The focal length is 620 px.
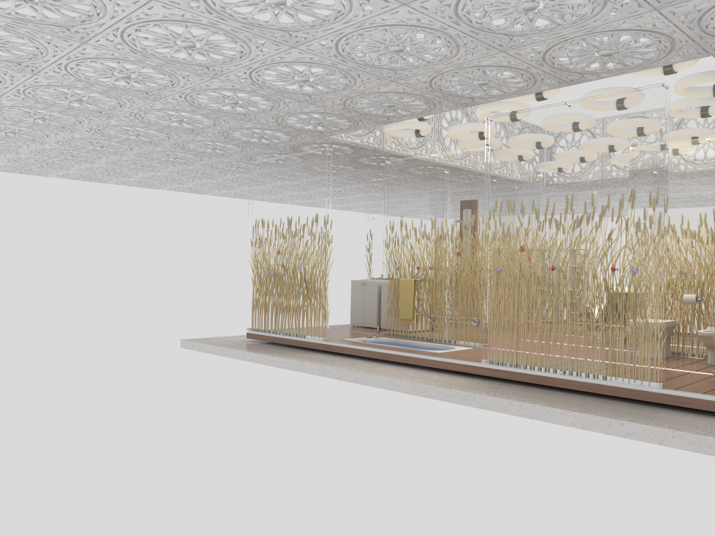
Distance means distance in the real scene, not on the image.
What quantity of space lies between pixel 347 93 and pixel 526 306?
2.84 metres

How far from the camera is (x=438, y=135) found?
34.2 feet

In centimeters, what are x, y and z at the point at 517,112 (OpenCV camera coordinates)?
(162, -157, 626)

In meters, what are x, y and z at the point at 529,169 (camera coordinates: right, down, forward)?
(1.71, -0.98, 6.16)

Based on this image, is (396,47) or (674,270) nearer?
(396,47)

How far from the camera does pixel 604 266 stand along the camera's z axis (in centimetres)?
560

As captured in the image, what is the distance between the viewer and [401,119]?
24.5 ft

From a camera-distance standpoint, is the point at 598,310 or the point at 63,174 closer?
the point at 598,310

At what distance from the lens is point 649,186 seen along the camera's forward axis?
5335mm

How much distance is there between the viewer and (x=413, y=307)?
343 inches

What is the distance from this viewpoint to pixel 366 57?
17.6 ft

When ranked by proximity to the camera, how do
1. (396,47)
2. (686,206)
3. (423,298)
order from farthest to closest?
(423,298) > (686,206) > (396,47)

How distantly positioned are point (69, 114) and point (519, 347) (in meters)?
5.93

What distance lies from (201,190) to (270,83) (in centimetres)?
891

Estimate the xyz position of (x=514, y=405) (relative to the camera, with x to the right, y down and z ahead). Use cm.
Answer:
(138, 122, 547)

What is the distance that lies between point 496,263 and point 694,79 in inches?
113

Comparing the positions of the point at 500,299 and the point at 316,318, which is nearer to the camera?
the point at 500,299

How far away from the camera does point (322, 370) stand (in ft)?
23.9

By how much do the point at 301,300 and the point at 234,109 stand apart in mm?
2814

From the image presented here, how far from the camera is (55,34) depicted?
4.93 metres

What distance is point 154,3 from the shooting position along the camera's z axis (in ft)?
14.2

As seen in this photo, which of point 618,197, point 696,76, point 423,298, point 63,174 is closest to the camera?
point 618,197

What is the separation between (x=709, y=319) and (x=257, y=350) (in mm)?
5687
